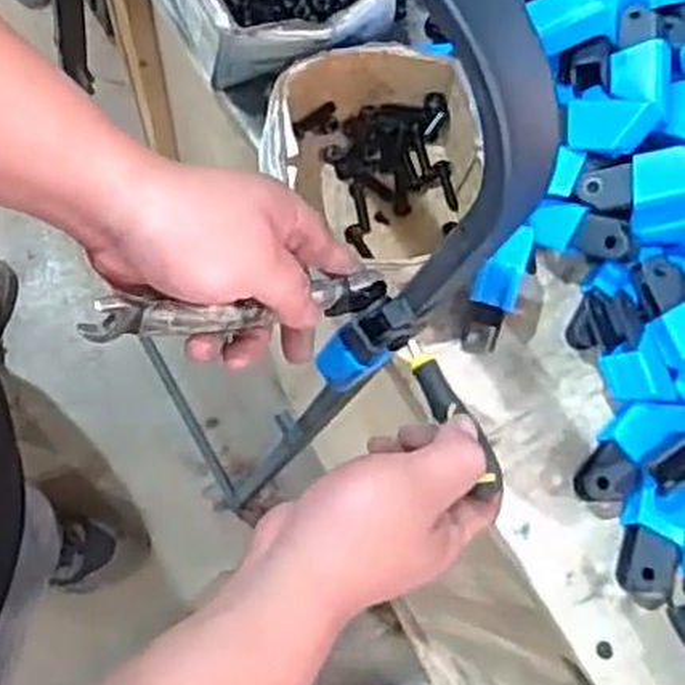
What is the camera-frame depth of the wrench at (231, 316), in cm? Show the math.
Opposite edges: (77, 325), (387, 294)
Physical size parallel to the image plane ≈ 15.6 cm
Size in the image = sqrt((387 - 77)^2 + (325 - 294)^2) = 312 px
Focal length ≈ 930 px
Depth = focal length * physical size / size in the image = 930 * 15.6 / 312 = 46.5 cm
